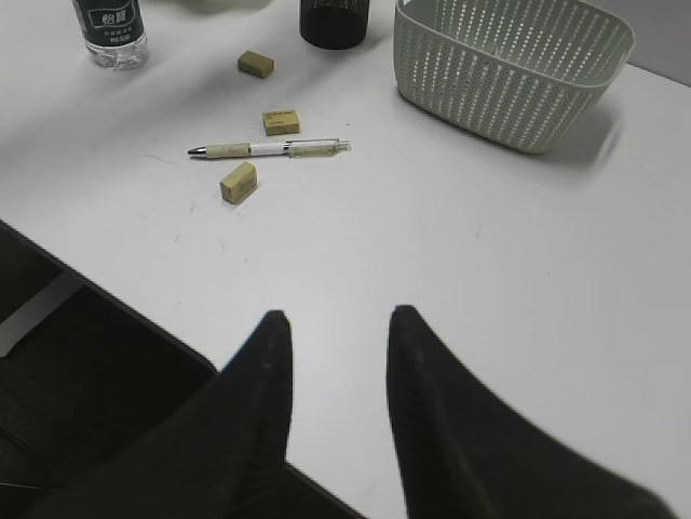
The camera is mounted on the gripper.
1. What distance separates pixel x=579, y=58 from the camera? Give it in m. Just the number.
0.541
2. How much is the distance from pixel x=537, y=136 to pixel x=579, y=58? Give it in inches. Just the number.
4.8
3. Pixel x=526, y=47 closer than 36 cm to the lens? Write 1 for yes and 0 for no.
0
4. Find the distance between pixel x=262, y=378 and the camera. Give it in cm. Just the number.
8.7
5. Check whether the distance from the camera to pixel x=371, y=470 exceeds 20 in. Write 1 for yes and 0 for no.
0
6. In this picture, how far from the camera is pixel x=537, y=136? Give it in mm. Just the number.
484
